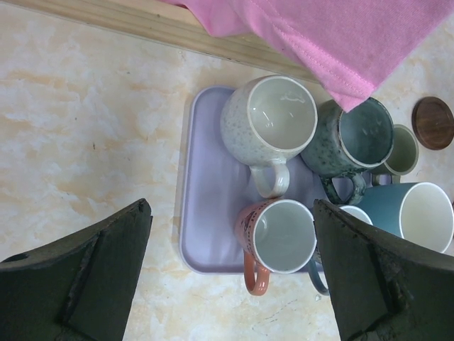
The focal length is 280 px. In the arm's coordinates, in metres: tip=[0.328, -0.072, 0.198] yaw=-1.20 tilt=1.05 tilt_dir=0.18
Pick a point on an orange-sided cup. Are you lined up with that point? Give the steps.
Orange-sided cup: pixel (274, 231)
Going straight down, the gripper lands at: (187, 209)
Gap right in the image: about 0.100 m
Gap up in the image: about -0.025 m
Image right, in the arm's axes = (cos(yaw), sin(yaw)) = (cos(-1.20), sin(-1.20)) = (0.362, -0.932)
Image up, in the arm's axes = (-sin(yaw), cos(yaw)) = (0.932, 0.362)
Move = gap right * image right + gap up * image up = 0.100 * (0.362, -0.932) + (-0.025) * (0.932, 0.362) = (0.013, -0.102) m
Target = tip + move = (0.328, -0.072) + (0.013, -0.102) = (0.341, -0.174) m
Distance to move = sqrt(0.013^2 + (-0.102)^2) = 0.103 m
Lined up (within 0.02 m)? 0.103 >= 0.02, so no
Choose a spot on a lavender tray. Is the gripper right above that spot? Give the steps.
Lavender tray: pixel (220, 187)
Going straight down, the gripper lands at: (187, 209)
Gap right in the image: about 0.039 m
Gap up in the image: about 0.027 m
Image right, in the arm's axes = (cos(yaw), sin(yaw)) = (cos(-1.20), sin(-1.20)) = (0.362, -0.932)
Image up, in the arm's axes = (-sin(yaw), cos(yaw)) = (0.932, 0.362)
Move = gap right * image right + gap up * image up = 0.039 * (0.362, -0.932) + 0.027 * (0.932, 0.362) = (0.039, -0.027) m
Target = tip + move = (0.328, -0.072) + (0.039, -0.027) = (0.367, -0.099) m
Distance to move = sqrt(0.039^2 + (-0.027)^2) = 0.047 m
Lined up (within 0.02 m)? 0.047 >= 0.02, so no
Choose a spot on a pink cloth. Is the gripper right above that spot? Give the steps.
Pink cloth: pixel (350, 42)
Going straight down, the gripper lands at: (187, 209)
Gap right in the image: about 0.052 m
Gap up in the image: about 0.083 m
Image right, in the arm's axes = (cos(yaw), sin(yaw)) = (cos(-1.20), sin(-1.20)) = (0.362, -0.932)
Image up, in the arm's axes = (-sin(yaw), cos(yaw)) = (0.932, 0.362)
Move = gap right * image right + gap up * image up = 0.052 * (0.362, -0.932) + 0.083 * (0.932, 0.362) = (0.096, -0.018) m
Target = tip + move = (0.328, -0.072) + (0.096, -0.018) = (0.424, -0.090) m
Distance to move = sqrt(0.096^2 + (-0.018)^2) = 0.098 m
Lined up (within 0.02 m)? 0.098 >= 0.02, so no
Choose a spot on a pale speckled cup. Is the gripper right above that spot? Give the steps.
Pale speckled cup: pixel (268, 116)
Going straight down, the gripper lands at: (187, 209)
Gap right in the image: about 0.093 m
Gap up in the image: about 0.111 m
Image right, in the arm's axes = (cos(yaw), sin(yaw)) = (cos(-1.20), sin(-1.20)) = (0.362, -0.932)
Image up, in the arm's axes = (-sin(yaw), cos(yaw)) = (0.932, 0.362)
Move = gap right * image right + gap up * image up = 0.093 * (0.362, -0.932) + 0.111 * (0.932, 0.362) = (0.137, -0.046) m
Target = tip + move = (0.328, -0.072) + (0.137, -0.046) = (0.465, -0.118) m
Distance to move = sqrt(0.137^2 + (-0.046)^2) = 0.145 m
Lined up (within 0.02 m)? 0.145 >= 0.02, so no
